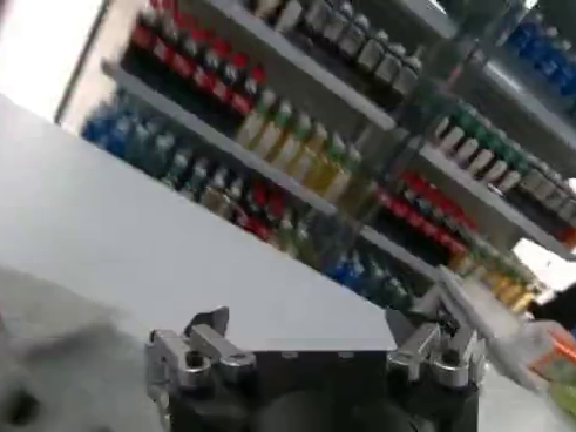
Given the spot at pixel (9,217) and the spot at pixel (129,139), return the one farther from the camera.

spot at pixel (129,139)

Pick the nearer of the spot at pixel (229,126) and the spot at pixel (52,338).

spot at pixel (52,338)

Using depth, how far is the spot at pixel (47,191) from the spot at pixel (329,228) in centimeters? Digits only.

110

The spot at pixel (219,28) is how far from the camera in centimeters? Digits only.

148

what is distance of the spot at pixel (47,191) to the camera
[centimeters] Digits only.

39

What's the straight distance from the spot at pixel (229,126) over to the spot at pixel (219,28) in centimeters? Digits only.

45

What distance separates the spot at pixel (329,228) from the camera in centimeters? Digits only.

142

